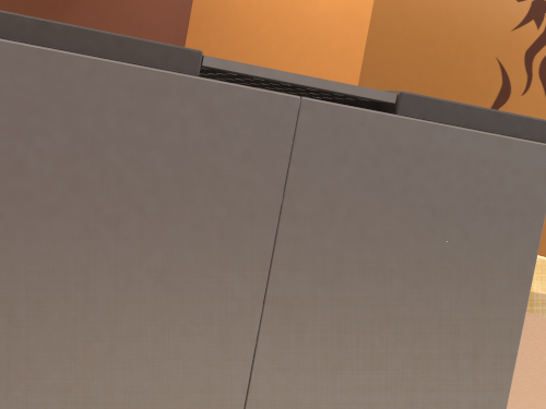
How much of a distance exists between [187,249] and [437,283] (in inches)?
4.8

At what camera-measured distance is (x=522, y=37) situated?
22.1ft

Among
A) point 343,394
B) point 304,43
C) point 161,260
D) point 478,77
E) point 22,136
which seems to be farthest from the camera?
point 304,43

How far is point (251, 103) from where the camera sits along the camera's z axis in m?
0.42

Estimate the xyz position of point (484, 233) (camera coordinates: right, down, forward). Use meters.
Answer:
(0.10, 0.01, 0.47)

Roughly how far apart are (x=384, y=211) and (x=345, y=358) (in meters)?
0.07

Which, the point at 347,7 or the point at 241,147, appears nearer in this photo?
the point at 241,147

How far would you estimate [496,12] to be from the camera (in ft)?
22.4

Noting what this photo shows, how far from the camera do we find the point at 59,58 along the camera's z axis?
0.39 metres

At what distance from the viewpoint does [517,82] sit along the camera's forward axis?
6.76 meters

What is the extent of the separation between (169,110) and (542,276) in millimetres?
6052

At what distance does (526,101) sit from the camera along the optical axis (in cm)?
673

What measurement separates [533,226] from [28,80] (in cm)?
25

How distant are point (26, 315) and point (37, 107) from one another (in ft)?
0.28

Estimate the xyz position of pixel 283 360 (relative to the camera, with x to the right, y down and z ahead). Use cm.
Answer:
(0, 7, 44)

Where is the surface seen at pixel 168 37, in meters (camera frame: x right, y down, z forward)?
(-0.82, -1.31, 7.57)

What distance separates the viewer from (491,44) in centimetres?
683

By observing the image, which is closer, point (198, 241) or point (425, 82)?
point (198, 241)

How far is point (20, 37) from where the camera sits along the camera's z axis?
0.38 meters

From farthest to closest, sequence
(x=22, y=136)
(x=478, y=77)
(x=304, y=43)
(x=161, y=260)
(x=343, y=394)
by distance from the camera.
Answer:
(x=304, y=43), (x=478, y=77), (x=343, y=394), (x=161, y=260), (x=22, y=136)

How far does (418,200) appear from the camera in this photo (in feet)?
1.48

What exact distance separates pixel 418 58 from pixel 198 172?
6791 mm

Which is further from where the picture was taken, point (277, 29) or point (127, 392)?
point (277, 29)
